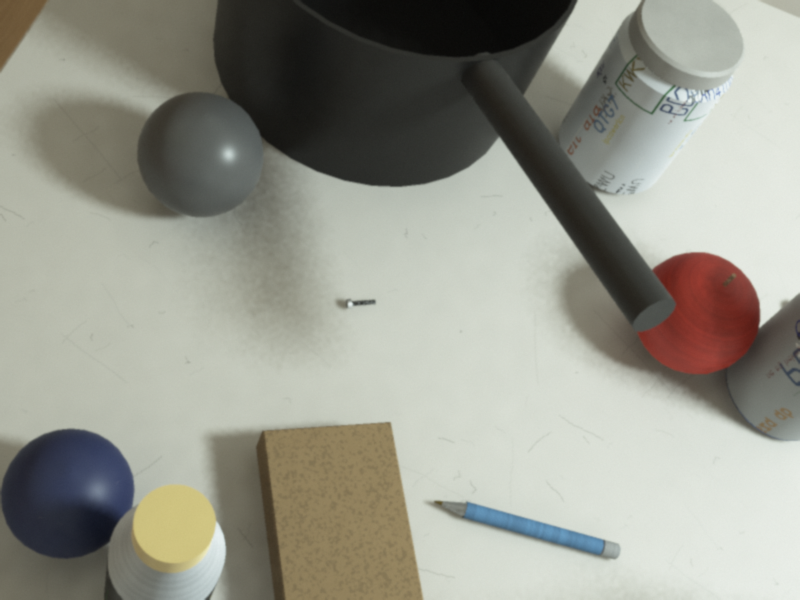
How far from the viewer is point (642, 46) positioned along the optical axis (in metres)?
0.60

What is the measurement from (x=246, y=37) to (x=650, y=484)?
32.9 centimetres

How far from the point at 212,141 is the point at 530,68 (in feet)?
0.59

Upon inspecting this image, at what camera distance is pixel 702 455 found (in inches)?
24.10

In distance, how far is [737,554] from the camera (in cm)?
58.7

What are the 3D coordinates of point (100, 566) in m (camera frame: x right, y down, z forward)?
(-0.137, 0.122, 0.499)

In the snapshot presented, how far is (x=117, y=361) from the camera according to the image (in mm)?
550

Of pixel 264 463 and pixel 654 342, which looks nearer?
pixel 264 463

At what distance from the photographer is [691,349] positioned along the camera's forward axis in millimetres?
593

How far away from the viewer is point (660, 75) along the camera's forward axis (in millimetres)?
602

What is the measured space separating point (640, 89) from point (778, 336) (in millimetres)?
156

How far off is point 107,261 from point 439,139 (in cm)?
19.4

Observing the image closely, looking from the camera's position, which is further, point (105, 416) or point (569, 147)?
point (569, 147)

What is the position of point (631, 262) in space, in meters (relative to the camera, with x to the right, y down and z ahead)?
(0.103, -0.017, 0.483)

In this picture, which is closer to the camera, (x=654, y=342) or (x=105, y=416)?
(x=105, y=416)

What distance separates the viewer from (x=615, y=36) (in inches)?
24.72

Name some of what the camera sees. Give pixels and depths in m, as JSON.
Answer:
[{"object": "jar", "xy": [651, 92], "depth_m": 0.609}, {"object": "pen", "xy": [534, 528], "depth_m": 0.555}]

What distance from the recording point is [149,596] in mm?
416
